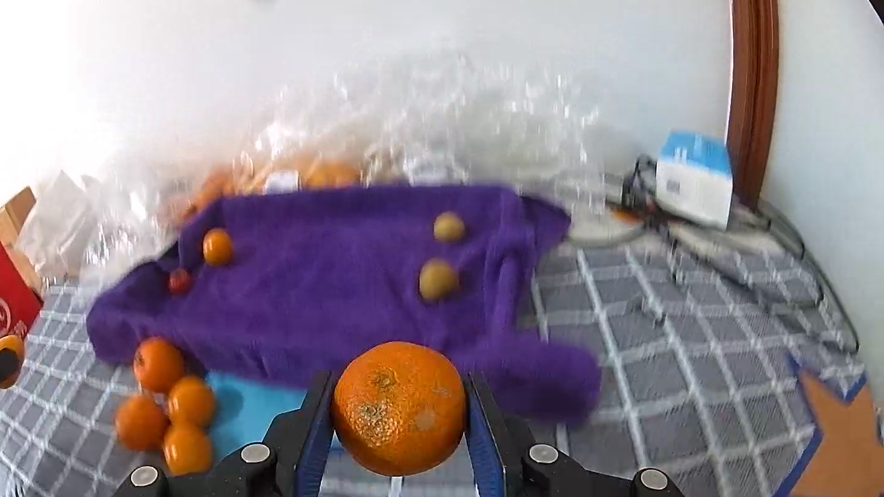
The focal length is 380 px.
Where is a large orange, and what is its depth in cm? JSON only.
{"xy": [397, 409], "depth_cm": 9.5}
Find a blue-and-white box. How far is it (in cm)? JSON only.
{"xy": [694, 178], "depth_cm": 28.2}
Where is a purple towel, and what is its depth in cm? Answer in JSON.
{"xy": [322, 278], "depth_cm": 30.5}
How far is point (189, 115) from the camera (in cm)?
49.2
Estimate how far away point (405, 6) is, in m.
0.372
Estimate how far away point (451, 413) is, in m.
0.097
